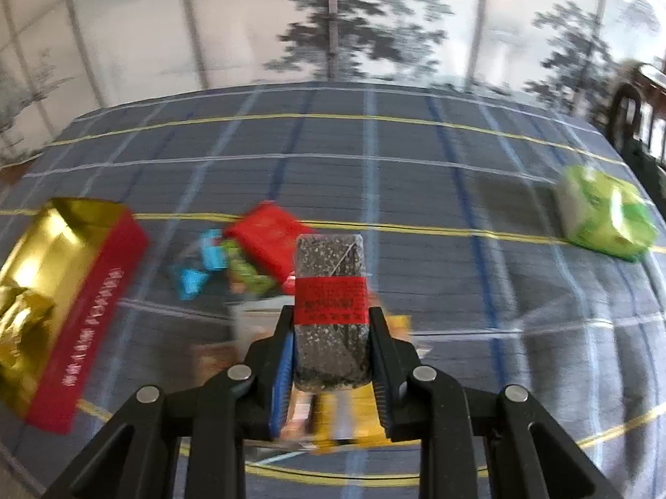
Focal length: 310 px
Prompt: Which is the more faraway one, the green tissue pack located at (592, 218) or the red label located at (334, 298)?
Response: the green tissue pack

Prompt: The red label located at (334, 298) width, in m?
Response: 0.018 m

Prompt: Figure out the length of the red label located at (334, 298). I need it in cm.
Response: 2.5 cm

